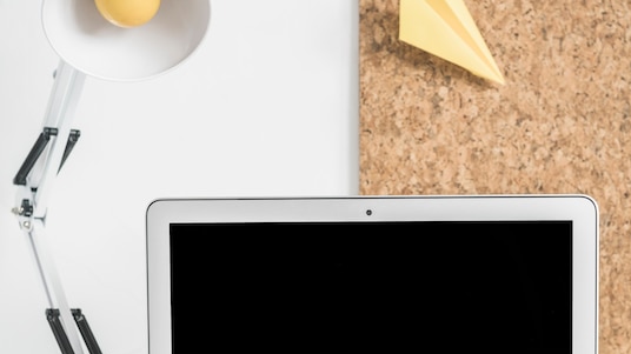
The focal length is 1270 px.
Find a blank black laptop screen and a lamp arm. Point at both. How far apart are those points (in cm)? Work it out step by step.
Blank black laptop screen: pixel (371, 345), depth ≈ 91.5 cm
Lamp arm: pixel (41, 255), depth ≈ 96.7 cm
Offset across the image ≈ 25.9 cm
Depth offset = 96.7 − 91.5 = 5.2 cm
Straight-line distance = √(offset across the image² + depth offset²) = √(25.9² + 5.2²) = 26.4 cm
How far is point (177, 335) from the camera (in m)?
0.918
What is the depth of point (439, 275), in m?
0.919
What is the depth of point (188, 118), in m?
1.082
